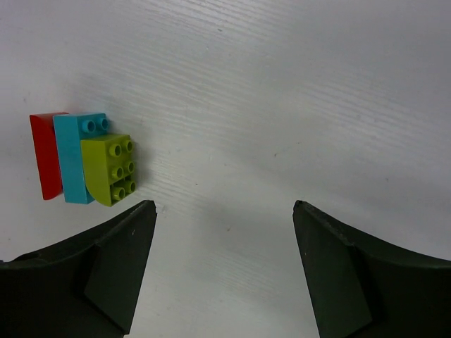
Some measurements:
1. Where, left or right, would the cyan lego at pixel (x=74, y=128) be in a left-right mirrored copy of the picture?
right
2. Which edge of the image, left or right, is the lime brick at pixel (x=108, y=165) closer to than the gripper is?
left
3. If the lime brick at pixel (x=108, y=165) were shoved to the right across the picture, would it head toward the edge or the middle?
the middle
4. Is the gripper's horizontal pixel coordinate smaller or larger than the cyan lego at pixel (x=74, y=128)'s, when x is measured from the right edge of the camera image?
smaller
